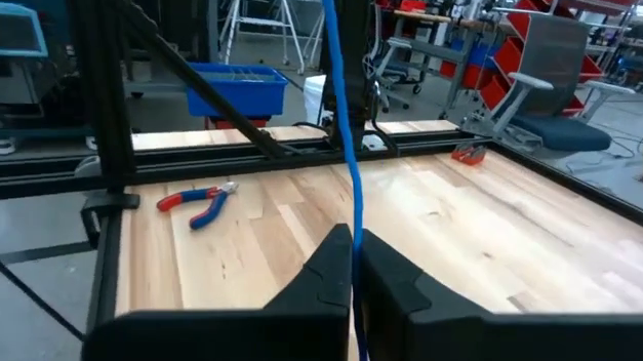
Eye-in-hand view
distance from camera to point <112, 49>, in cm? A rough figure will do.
36
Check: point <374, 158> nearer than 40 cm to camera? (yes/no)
No.
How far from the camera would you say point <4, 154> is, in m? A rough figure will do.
1.82
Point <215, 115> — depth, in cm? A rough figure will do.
183
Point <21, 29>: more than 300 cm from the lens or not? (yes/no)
No.
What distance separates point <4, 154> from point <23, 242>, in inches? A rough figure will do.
34
